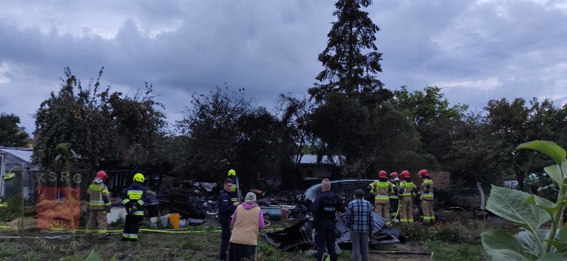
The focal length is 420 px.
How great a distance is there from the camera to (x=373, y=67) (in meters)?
25.2

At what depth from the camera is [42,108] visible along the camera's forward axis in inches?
576

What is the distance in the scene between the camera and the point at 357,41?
84.0 feet

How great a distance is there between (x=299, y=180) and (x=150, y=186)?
309 inches

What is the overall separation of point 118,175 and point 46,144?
469 cm

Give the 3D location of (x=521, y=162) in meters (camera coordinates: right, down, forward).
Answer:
(9.43, 1.27, 16.67)

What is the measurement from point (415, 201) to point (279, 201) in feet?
18.4

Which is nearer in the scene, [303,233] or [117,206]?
[303,233]

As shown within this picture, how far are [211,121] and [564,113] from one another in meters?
15.2

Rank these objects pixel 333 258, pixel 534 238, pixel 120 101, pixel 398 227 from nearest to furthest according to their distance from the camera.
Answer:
pixel 534 238
pixel 333 258
pixel 398 227
pixel 120 101

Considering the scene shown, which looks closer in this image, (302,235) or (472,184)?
(302,235)

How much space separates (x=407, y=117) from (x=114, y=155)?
49.4 feet

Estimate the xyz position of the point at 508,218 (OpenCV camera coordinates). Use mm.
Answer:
(531, 209, 993)

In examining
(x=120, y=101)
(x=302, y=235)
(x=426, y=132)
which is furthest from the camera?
(x=426, y=132)

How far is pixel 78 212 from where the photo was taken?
40.5 feet

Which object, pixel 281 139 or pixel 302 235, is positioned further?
pixel 281 139

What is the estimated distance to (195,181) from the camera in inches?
862

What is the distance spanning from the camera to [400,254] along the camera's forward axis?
1015 centimetres

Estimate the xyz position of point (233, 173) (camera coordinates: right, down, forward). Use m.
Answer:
(-1.40, 1.20, 11.72)

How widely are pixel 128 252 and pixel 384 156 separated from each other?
14739 mm

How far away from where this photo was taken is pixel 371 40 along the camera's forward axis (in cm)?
2572

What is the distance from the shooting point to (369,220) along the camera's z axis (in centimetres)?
877

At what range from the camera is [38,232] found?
1195 centimetres
